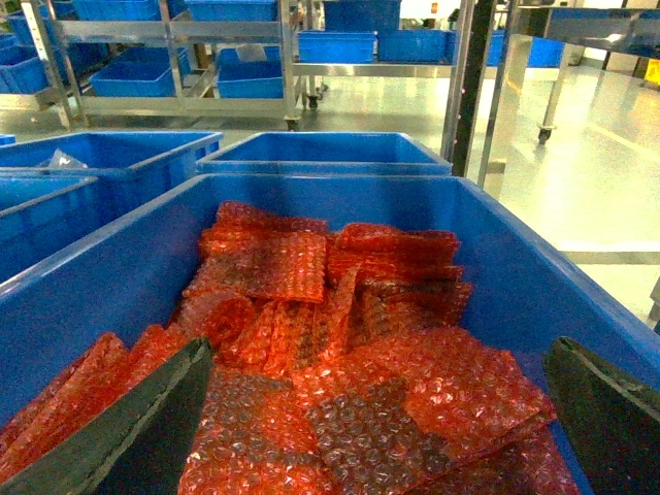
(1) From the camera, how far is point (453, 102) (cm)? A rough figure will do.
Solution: roughly 78 cm
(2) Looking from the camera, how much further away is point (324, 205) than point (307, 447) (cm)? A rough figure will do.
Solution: roughly 32 cm
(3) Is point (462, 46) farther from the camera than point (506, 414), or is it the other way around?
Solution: point (462, 46)
